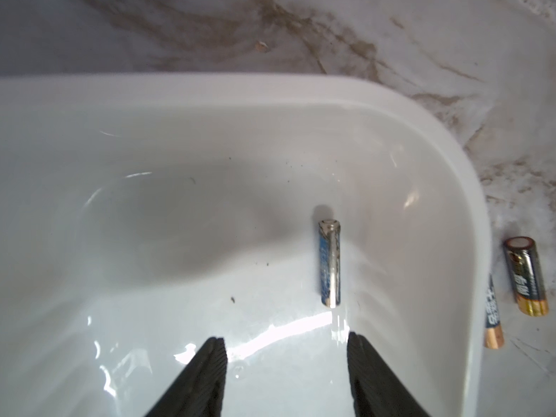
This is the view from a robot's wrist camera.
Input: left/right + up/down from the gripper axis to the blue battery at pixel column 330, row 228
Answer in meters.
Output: Right 0.022 meters, then up 0.025 meters.
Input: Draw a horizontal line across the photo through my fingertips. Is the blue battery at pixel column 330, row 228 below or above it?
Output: Above.
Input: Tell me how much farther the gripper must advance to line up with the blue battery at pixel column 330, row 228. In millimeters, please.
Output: Approx. 45 millimeters.
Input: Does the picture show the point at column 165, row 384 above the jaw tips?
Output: No.
